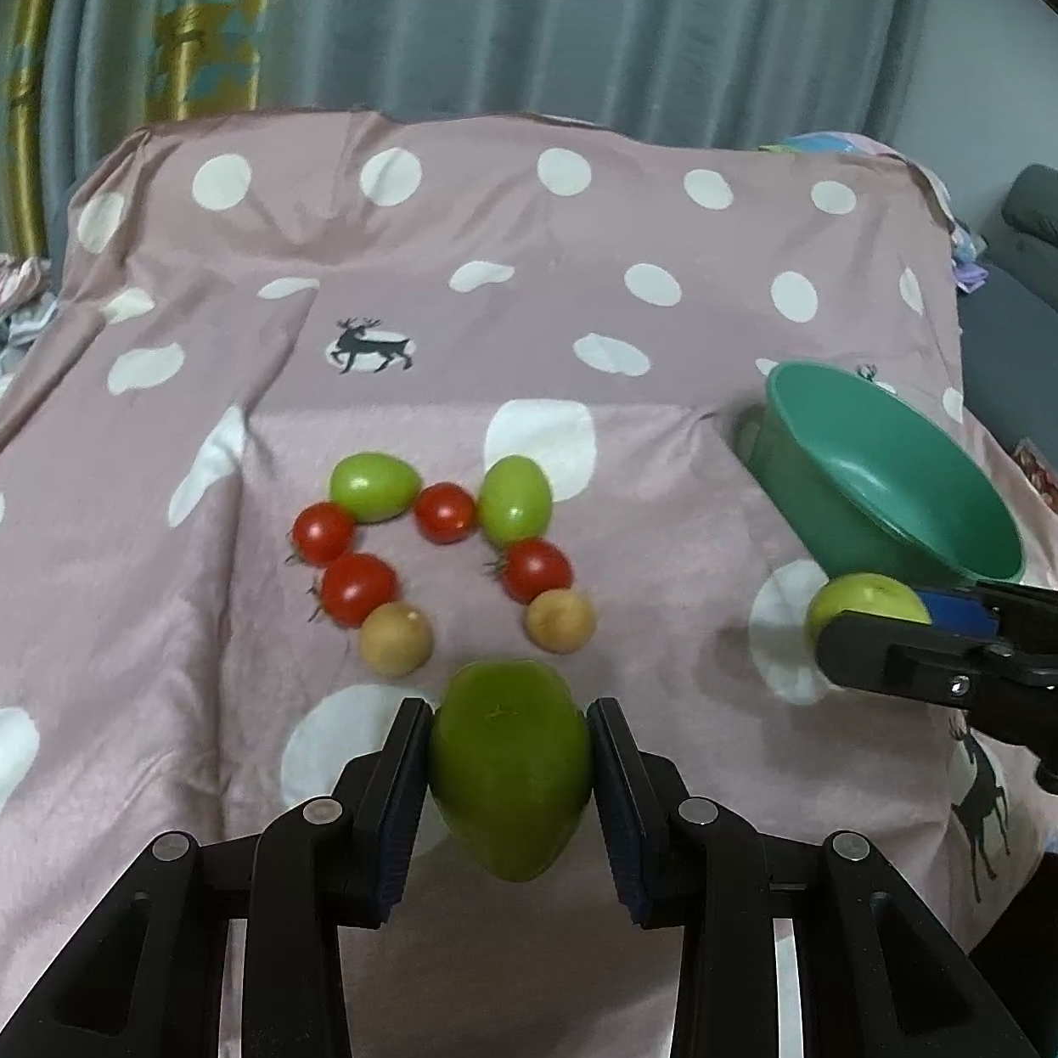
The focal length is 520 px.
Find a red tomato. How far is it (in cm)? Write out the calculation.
Pixel: (442, 512)
Edges: (414, 513), (475, 513)
Size in pixels = 475 − 414 = 61 px
Physical size ≈ 2.8 cm
Distance = focal length × physical size ÷ size in pixels = 520 × 2.8 ÷ 61 = 23.9 cm
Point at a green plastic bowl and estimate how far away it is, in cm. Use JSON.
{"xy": [867, 477], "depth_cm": 33.5}
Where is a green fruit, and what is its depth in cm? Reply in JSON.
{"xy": [509, 734], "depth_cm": 9.8}
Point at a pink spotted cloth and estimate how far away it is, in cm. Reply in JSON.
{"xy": [84, 657], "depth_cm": 17.0}
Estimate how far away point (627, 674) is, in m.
0.210
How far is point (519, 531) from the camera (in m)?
0.231
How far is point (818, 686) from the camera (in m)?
0.204
